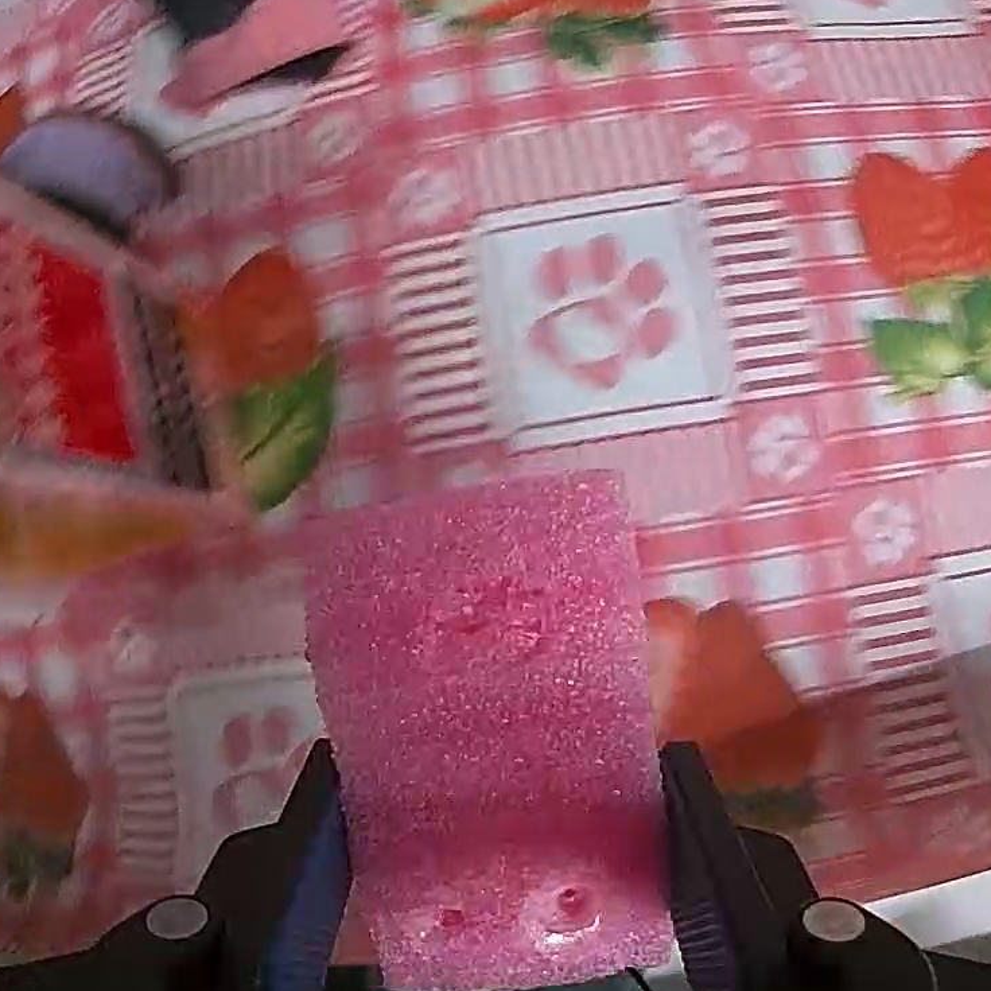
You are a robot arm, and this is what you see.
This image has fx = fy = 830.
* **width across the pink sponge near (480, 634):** 4.1 cm.
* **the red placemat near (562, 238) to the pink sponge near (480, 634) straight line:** 17.4 cm.
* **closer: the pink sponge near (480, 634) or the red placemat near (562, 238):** The pink sponge.
